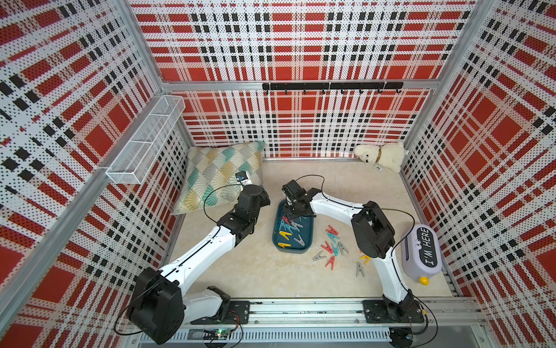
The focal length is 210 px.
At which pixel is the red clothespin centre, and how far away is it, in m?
(332, 230), 0.953 m
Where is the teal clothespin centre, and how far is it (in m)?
(332, 237), 0.930 m
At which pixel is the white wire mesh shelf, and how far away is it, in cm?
(133, 164), 70.4 cm
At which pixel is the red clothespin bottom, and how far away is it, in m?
(332, 260), 0.865 m
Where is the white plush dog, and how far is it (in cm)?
(391, 157), 115.9 cm
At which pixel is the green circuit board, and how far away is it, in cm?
(220, 333), 70.7 cm
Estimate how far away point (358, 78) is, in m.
0.920
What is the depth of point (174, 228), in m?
1.025
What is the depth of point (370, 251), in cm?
56.4
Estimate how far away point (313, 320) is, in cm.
74.3
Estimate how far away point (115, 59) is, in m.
0.696
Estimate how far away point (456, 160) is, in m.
0.859
